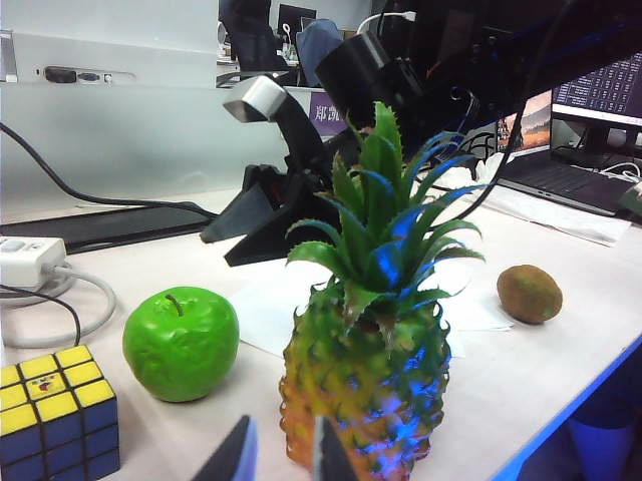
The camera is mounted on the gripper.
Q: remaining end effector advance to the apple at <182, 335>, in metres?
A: I'd say 0.172 m.
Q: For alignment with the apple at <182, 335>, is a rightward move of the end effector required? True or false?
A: False
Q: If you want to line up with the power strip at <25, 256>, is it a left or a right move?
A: Left for the power strip at <25, 256>.
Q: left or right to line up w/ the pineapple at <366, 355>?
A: Pretty sure it's right.
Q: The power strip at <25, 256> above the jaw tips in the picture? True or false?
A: True.
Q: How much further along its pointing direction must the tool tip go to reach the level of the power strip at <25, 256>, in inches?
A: 11.3 in forward.
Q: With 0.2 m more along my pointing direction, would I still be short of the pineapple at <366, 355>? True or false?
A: False
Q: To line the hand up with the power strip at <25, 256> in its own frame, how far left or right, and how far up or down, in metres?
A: It's 0.268 m left and 0.132 m down.
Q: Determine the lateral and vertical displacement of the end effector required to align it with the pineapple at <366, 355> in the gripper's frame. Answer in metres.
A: The gripper should go 0.027 m right and 0.088 m down.
